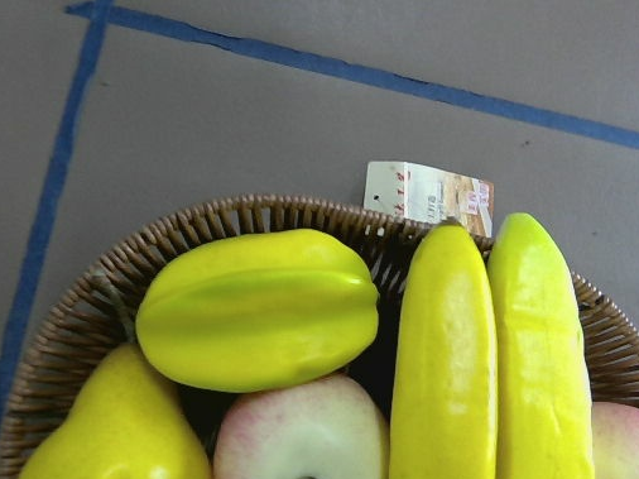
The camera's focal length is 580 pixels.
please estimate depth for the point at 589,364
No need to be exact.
29 centimeters
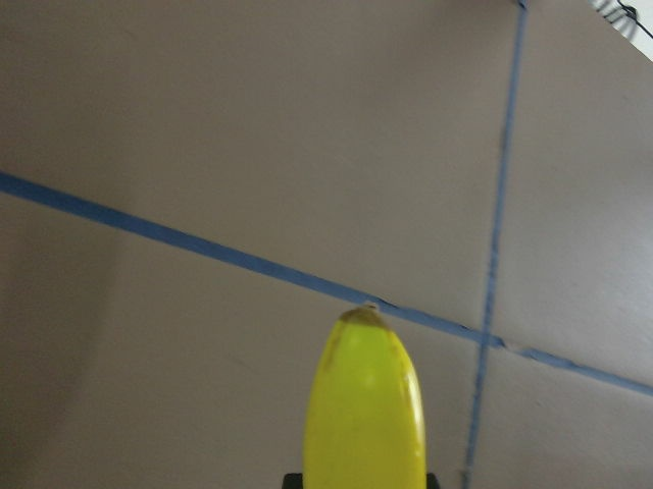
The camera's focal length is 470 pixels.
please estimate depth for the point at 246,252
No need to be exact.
32 centimeters
